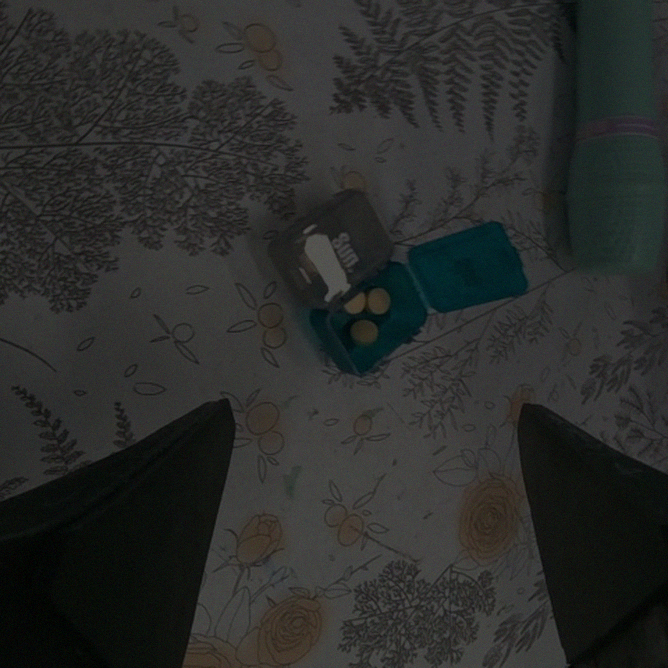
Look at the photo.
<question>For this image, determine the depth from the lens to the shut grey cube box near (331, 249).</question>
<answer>20.0 cm</answer>
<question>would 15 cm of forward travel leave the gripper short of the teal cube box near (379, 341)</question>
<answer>nope</answer>
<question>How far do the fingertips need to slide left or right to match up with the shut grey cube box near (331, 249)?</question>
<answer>left by 1.4 cm</answer>
